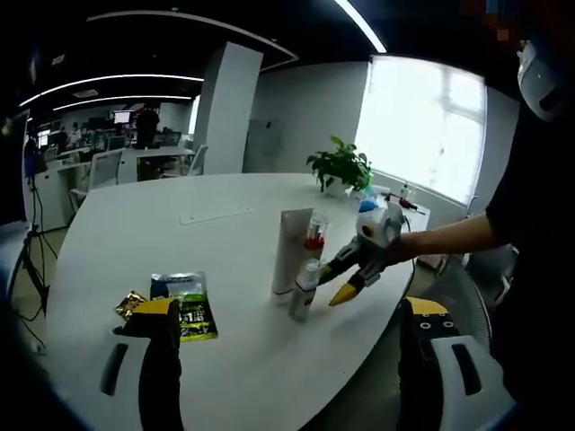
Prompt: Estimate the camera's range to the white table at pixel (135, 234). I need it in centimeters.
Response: 40.1 cm

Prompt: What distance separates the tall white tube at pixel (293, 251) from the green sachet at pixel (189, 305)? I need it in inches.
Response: 8.2 in

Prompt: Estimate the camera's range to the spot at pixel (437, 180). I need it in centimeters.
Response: 179.3 cm

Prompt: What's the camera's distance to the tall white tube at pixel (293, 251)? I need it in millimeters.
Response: 286 mm

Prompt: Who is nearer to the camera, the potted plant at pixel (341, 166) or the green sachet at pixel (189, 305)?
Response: The green sachet

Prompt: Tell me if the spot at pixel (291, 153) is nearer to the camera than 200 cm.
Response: Nope

